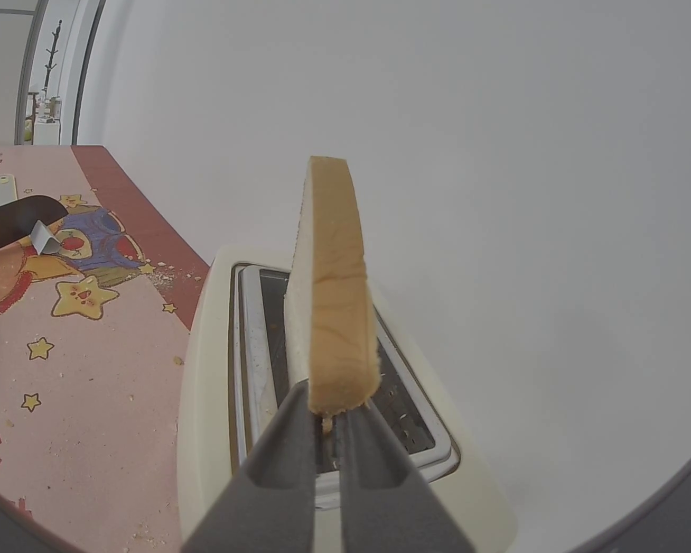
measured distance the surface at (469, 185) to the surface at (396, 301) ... 0.122 m
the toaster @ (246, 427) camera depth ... 0.089 m
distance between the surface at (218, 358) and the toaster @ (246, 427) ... 0.035 m
